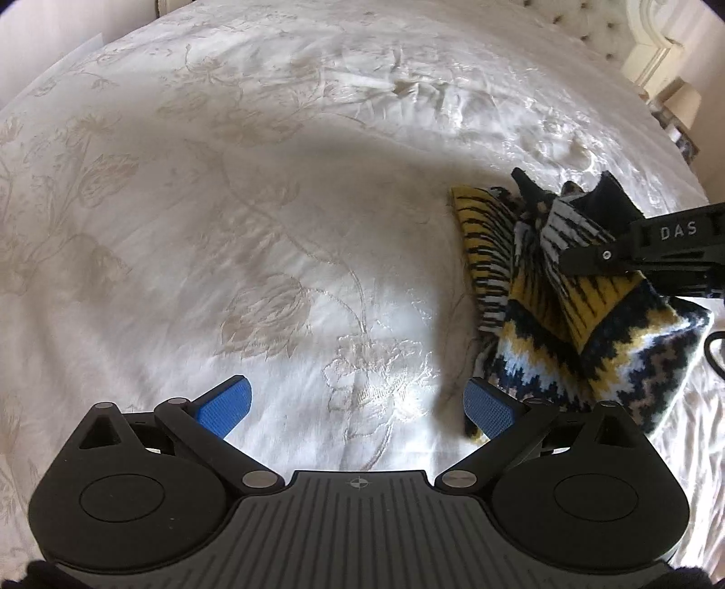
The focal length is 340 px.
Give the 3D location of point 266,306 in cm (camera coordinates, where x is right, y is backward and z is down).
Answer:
(-5.5, -19.4, 0.2)

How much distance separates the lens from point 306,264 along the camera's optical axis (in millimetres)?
213

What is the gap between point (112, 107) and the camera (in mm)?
220

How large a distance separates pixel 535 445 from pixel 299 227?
195 mm

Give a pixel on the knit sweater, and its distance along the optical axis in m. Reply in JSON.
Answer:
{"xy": [576, 317], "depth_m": 0.188}

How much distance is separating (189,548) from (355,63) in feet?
1.56

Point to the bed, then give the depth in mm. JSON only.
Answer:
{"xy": [271, 226], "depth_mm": 219}

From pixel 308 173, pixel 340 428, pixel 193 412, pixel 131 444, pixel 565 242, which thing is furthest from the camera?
pixel 308 173

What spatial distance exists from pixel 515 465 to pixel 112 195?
0.914 ft

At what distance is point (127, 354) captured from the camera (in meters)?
0.16

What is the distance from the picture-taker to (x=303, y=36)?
37.2 centimetres

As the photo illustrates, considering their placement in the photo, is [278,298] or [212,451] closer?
[212,451]

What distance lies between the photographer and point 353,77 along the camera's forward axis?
33.7 centimetres

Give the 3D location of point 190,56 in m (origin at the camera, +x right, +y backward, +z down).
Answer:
(-0.207, -0.291, -0.302)

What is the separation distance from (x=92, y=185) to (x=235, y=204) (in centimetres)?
12.5

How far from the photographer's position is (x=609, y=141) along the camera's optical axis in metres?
0.54

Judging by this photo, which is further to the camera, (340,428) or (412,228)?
(412,228)

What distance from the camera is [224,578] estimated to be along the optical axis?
0.04m

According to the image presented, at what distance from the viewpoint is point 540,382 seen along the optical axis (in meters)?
0.21
